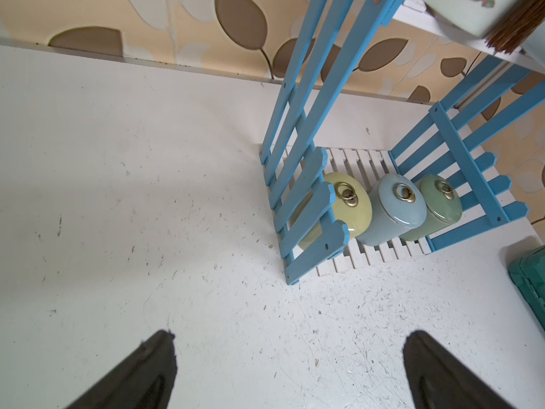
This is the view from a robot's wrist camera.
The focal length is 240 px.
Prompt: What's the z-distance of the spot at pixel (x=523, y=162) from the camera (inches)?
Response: Approx. 25.3 inches.

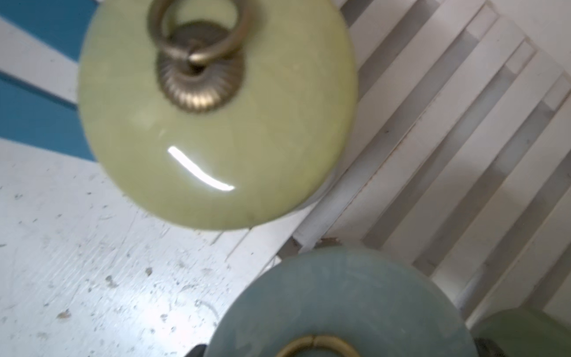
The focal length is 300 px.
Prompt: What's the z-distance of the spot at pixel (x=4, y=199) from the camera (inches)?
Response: Approx. 8.5 inches.

